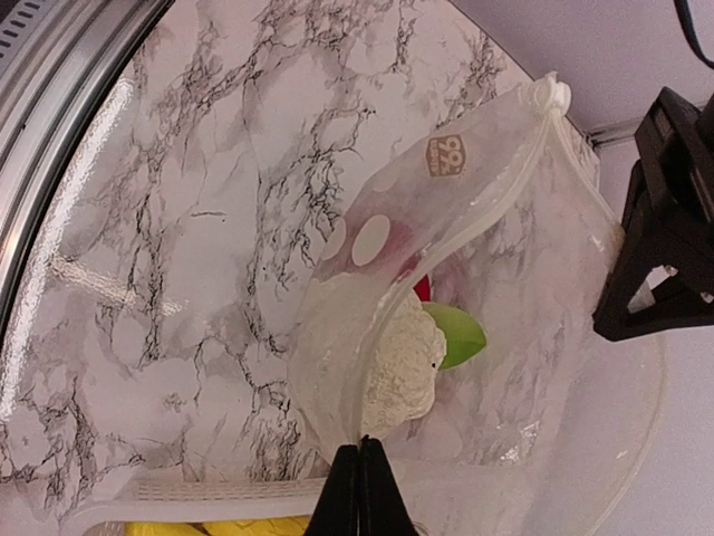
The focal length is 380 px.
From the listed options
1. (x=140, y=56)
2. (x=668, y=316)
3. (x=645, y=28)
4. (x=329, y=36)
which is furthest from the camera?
(x=645, y=28)

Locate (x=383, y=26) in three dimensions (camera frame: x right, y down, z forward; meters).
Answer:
(0.040, -0.271, 0.379)

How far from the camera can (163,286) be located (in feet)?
0.874

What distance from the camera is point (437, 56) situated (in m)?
0.417

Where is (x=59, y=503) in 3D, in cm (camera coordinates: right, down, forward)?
(-23.4, 19.3, 20.8)

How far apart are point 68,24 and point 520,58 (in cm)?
61.4

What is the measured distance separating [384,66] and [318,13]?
0.298 ft

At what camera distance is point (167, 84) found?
0.882 feet

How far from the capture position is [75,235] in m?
0.234

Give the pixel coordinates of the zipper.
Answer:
(493, 216)

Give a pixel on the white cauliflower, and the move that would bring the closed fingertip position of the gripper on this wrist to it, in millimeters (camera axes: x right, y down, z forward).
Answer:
(398, 360), offset (24, -4, 96)

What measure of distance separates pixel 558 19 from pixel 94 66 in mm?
623

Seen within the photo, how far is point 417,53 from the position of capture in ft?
1.313

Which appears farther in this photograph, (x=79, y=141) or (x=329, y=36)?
(x=329, y=36)

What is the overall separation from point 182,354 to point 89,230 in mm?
118

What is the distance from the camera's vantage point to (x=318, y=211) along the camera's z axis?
1.088 feet

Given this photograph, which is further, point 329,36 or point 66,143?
point 329,36

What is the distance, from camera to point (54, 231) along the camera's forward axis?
0.741 ft

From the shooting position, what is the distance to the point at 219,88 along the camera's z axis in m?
0.290
